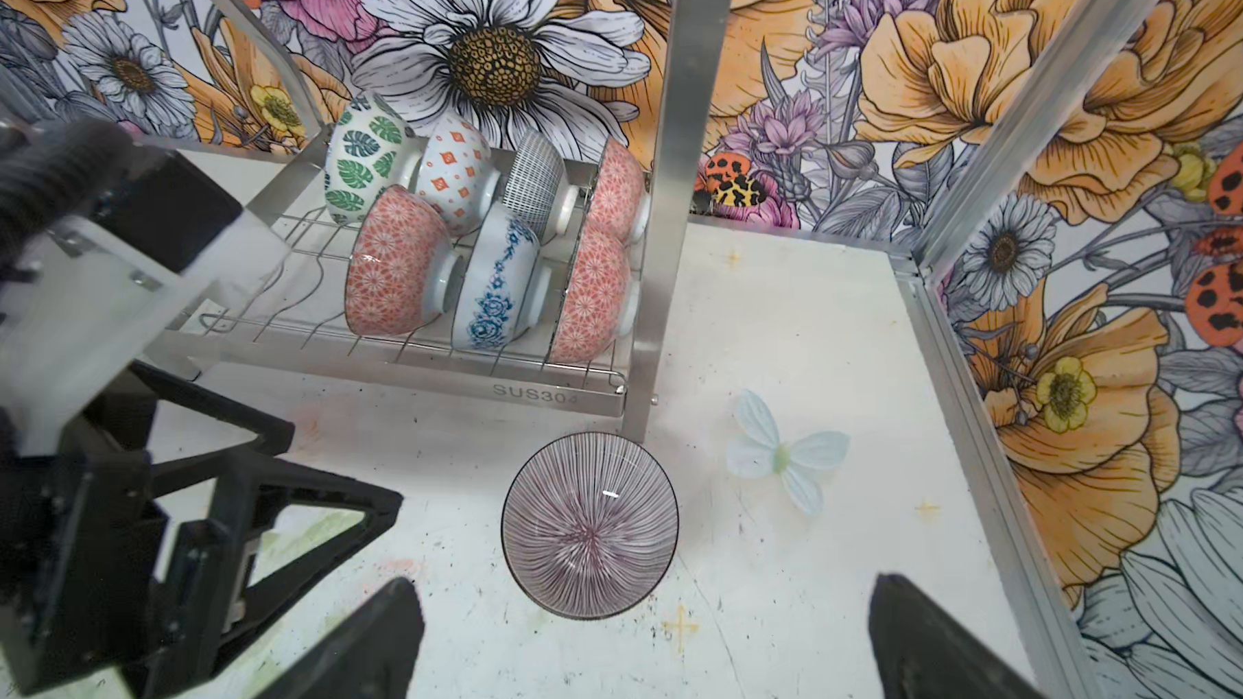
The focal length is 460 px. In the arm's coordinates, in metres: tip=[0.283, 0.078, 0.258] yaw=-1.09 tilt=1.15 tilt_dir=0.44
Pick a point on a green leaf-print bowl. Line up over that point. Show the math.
Green leaf-print bowl: at (372, 158)
Going straight down, the gripper lands at: (603, 695)
Offset right in the image ≈ -0.224 m
Offset up in the image ≈ 0.351 m
Image right, in the arm's axes = (cos(yaw), sin(yaw)) = (cos(-1.09), sin(-1.09)) = (0.462, -0.887)
Image up, in the arm's axes = (-sin(yaw), cos(yaw)) = (0.887, 0.462)
Move = offset right · image right + offset up · image up = -0.224 · (0.462, -0.887) + 0.351 · (0.887, 0.462) = (0.208, 0.361) m
Goal = tip + move = (0.283, 0.078) + (0.208, 0.361) = (0.491, 0.439) m
Length of the move = √(0.208² + 0.361²) = 0.417 m
Lined up before moving (within 0.02 m)? 0.417 ≥ 0.02, so no
